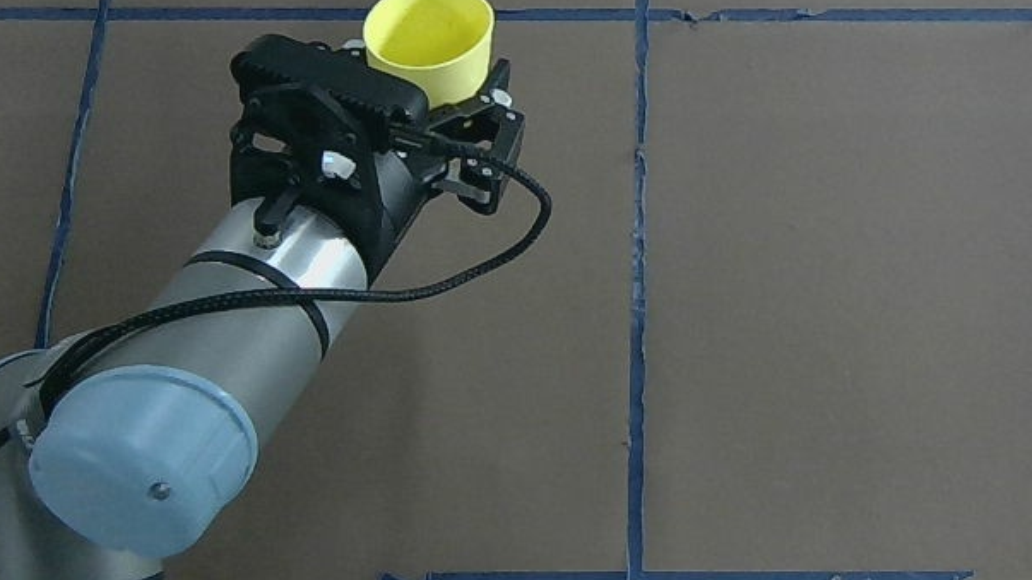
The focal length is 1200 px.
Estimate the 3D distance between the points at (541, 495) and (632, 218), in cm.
19.7
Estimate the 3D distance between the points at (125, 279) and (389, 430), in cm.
21.5
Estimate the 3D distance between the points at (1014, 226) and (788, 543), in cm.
27.1
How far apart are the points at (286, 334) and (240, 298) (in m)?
0.025
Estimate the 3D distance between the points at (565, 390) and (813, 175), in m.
0.231
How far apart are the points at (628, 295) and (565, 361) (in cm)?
6.3
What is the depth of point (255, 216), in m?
0.543
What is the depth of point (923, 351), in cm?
81.2
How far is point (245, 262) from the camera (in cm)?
52.0
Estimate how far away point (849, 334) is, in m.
0.815
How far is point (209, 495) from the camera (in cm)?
47.0
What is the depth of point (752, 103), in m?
0.876
